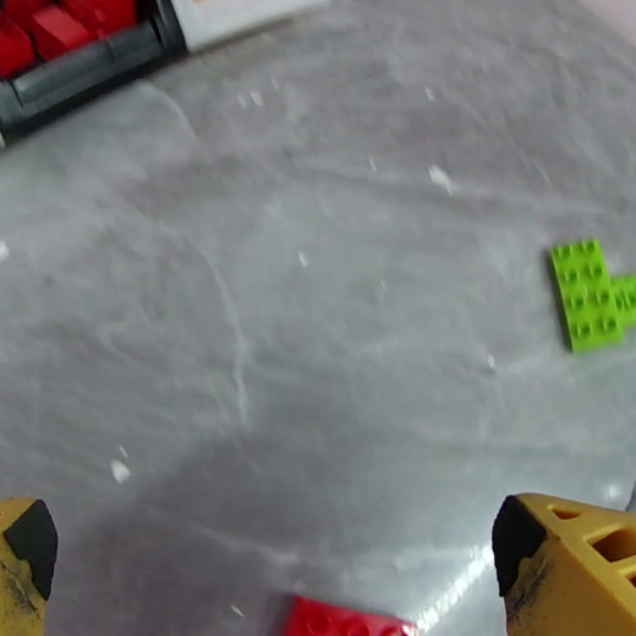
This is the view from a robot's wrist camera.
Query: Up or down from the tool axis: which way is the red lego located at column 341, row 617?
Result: down
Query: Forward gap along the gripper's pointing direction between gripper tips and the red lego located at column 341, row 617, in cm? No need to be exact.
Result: 3
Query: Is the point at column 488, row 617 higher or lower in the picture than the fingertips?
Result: lower
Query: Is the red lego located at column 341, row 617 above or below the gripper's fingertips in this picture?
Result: below
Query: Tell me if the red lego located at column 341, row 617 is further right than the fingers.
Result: yes
